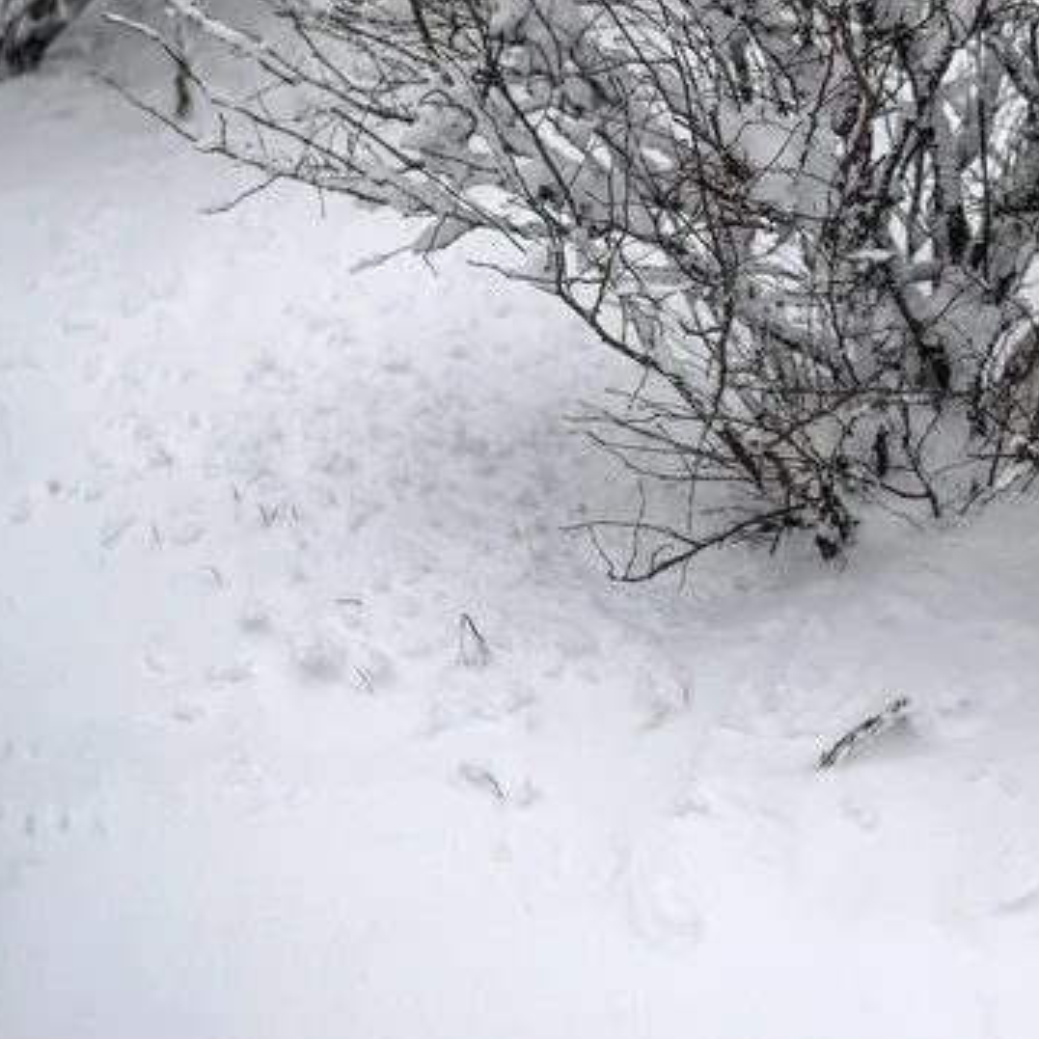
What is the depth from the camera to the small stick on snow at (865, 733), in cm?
405.9
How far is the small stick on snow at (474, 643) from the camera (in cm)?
438.3
